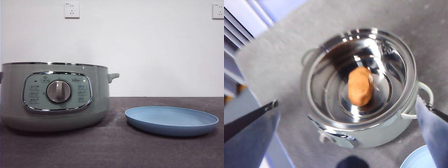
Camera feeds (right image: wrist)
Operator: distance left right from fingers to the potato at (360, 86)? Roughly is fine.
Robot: Should be 0.02 m right.
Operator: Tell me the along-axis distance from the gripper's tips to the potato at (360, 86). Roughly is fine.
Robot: About 0.26 m along the axis.
